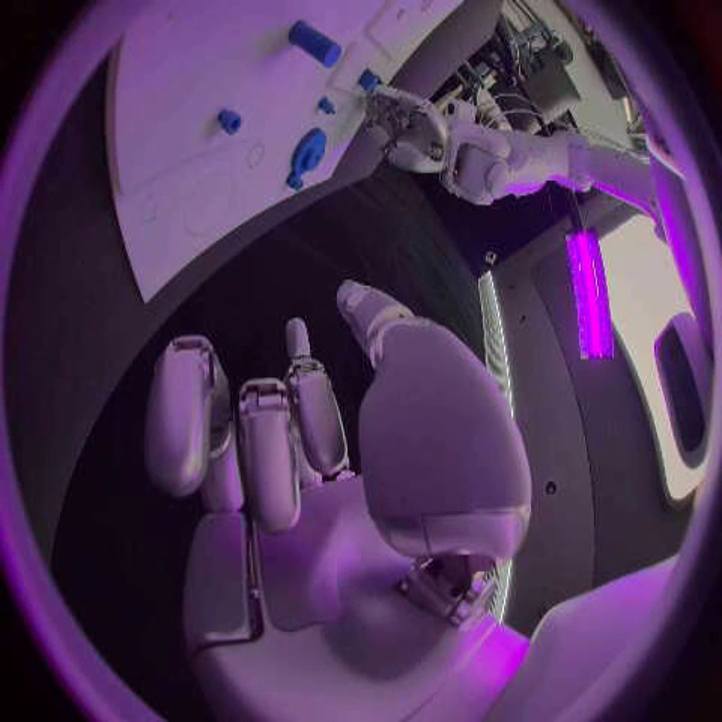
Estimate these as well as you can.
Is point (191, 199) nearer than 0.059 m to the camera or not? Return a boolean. False
